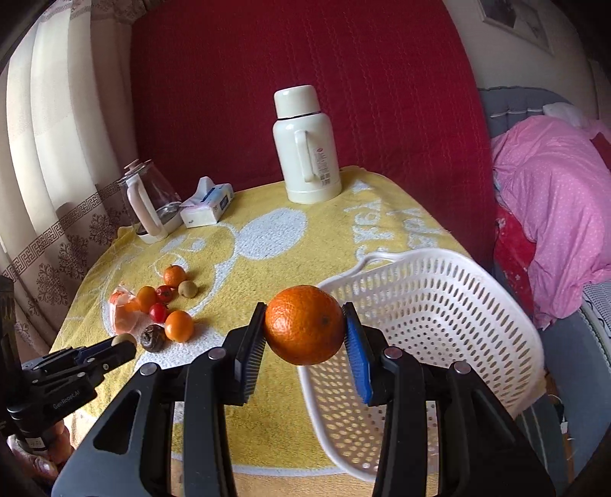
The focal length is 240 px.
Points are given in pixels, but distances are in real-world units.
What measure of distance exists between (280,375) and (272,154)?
2.955ft

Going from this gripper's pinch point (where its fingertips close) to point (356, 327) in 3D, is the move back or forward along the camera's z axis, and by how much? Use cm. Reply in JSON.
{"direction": "back", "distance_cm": 3.2}

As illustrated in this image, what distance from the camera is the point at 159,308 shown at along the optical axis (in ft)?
0.929

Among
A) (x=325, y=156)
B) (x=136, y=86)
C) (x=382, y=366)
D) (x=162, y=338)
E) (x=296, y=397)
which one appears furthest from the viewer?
(x=136, y=86)

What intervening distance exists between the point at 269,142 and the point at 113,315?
87.1 centimetres

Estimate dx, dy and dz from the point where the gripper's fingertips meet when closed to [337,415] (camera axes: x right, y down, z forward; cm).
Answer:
(2.2, 7.5, 0.1)

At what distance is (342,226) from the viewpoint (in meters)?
0.385

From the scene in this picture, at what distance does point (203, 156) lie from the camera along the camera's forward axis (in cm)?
94.7

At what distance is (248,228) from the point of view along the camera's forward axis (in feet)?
1.455

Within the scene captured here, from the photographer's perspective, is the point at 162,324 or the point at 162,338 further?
the point at 162,324

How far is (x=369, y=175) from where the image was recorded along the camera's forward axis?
0.548m

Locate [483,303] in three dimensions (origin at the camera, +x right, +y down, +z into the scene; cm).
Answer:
(15.5, 4.5, 15.4)

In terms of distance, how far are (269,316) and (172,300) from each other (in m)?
0.292

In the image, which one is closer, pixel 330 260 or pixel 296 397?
pixel 296 397

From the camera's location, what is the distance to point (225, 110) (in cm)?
86.5

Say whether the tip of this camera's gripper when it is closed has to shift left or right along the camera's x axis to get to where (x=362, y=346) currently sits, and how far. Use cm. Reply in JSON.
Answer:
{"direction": "right", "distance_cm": 2.2}

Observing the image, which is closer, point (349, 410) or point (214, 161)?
point (349, 410)

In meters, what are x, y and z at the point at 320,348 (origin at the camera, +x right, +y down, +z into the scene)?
(0.008, 0.042, 0.096)

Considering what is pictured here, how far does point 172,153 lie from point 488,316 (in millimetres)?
1243

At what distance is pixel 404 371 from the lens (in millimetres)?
66

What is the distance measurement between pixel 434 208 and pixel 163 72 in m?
1.493

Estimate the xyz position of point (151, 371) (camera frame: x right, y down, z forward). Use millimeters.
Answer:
(-54, 43, 63)

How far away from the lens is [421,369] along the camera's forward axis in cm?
6.6

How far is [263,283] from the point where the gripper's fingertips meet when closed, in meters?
0.194

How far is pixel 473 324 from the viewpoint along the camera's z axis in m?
0.163

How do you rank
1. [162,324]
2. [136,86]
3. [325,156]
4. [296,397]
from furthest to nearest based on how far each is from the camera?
1. [136,86]
2. [325,156]
3. [162,324]
4. [296,397]

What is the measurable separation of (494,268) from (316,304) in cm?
133.4
